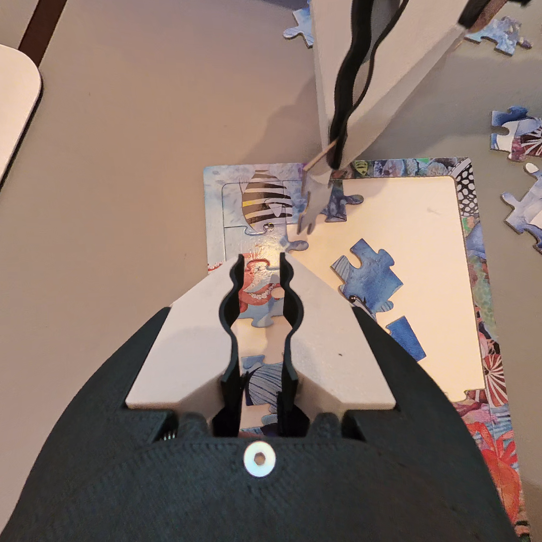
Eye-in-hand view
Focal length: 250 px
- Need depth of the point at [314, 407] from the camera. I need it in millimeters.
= 67
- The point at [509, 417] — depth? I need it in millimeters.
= 191
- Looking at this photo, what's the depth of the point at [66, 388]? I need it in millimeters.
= 165
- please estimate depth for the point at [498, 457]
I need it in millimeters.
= 186
